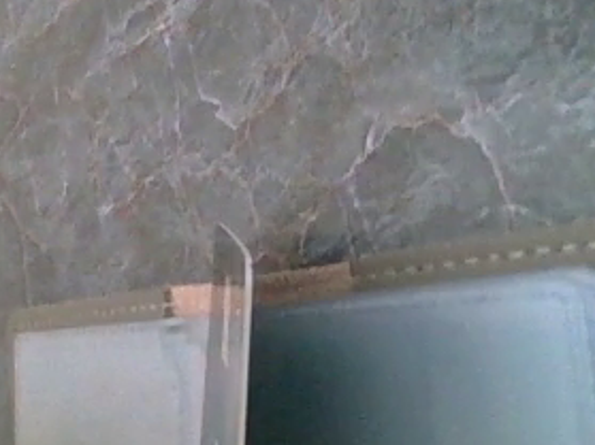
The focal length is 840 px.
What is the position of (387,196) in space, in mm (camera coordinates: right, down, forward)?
(12, -4, 118)

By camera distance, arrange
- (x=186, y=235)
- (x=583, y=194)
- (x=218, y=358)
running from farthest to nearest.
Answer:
1. (x=186, y=235)
2. (x=218, y=358)
3. (x=583, y=194)

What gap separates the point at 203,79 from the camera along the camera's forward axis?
150 mm

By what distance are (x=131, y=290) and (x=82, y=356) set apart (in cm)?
1.6

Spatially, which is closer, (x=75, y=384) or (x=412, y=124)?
(x=412, y=124)

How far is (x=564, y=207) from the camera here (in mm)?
100

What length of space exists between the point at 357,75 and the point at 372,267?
2.8cm

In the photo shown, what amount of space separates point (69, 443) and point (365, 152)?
0.08 metres

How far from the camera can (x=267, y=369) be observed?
0.373 feet

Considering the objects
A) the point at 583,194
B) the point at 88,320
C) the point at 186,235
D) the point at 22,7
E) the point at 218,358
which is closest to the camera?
the point at 583,194

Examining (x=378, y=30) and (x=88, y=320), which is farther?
(x=88, y=320)

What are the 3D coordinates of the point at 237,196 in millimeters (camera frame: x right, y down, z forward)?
(-10, -4, 141)

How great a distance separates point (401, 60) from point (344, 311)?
0.124ft

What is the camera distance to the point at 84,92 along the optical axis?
0.590 feet

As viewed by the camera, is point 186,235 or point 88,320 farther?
point 88,320

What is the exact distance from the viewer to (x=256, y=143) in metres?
0.14

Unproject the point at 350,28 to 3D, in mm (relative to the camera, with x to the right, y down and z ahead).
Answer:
(8, -29, 126)

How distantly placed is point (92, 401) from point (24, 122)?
0.08m

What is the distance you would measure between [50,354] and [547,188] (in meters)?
0.11

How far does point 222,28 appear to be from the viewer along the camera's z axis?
147 mm

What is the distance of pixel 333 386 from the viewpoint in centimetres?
10.3

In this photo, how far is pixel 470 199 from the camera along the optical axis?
0.11 meters

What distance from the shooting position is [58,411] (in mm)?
162
